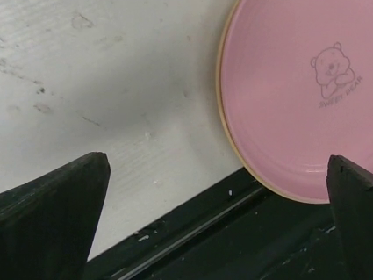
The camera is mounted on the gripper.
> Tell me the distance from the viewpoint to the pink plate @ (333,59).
It's roughly 11.3in from the lens.
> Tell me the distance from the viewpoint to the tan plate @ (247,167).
It's roughly 10.5in from the lens.
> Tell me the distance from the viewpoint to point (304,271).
It's roughly 13.2in from the lens.
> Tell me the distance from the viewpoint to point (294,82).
It's roughly 11.2in from the lens.
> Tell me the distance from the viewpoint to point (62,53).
It's roughly 9.7in from the lens.
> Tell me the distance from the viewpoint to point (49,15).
It's roughly 9.4in from the lens.
